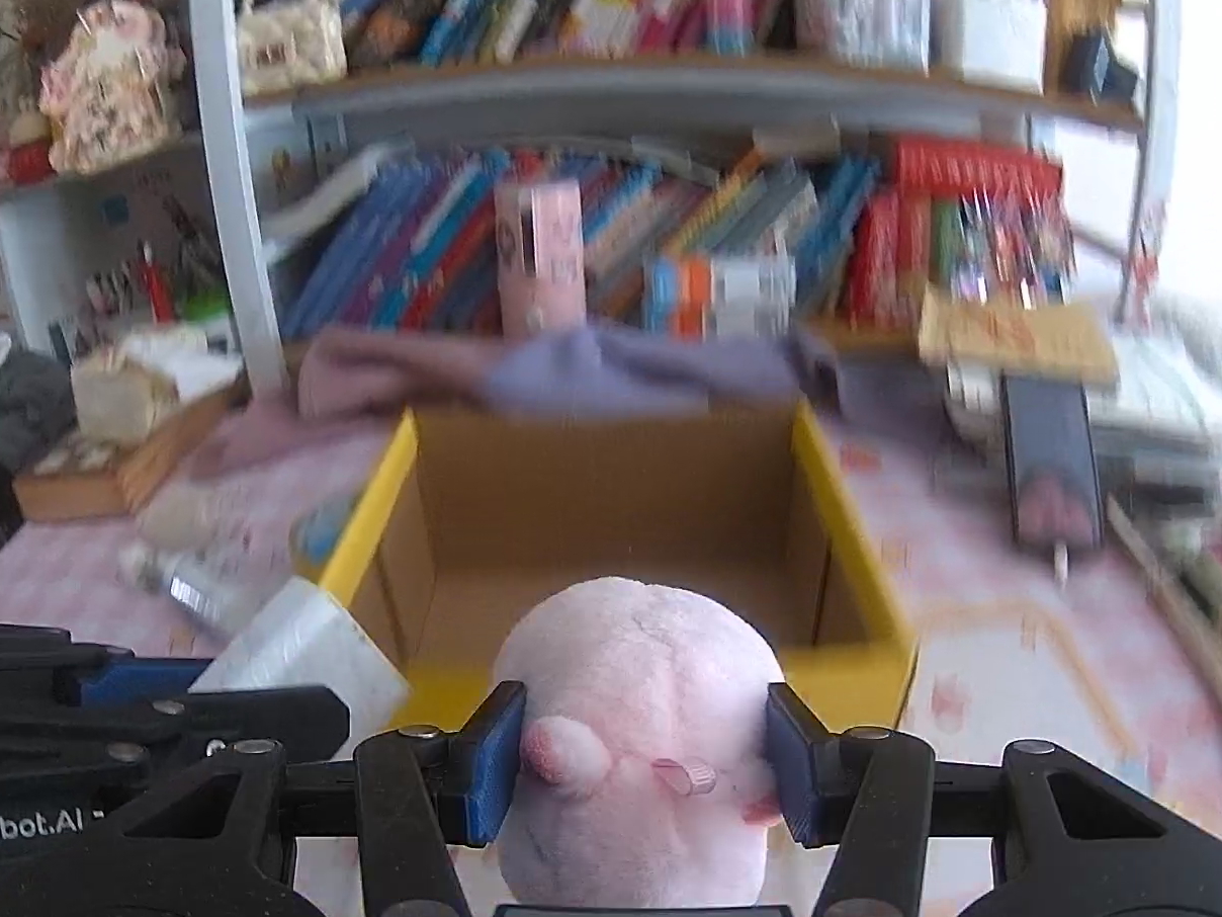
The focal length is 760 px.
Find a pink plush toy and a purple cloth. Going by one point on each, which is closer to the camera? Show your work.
Pink plush toy: pixel (633, 737), depth ≈ 11.7 cm
Purple cloth: pixel (623, 366), depth ≈ 67.5 cm
Depths: 11.7 < 67.5
Closer: pink plush toy
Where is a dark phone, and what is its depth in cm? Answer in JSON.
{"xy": [1050, 462], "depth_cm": 52.0}
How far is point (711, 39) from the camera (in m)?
0.625
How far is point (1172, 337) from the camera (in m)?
0.670
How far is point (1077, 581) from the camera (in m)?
0.483
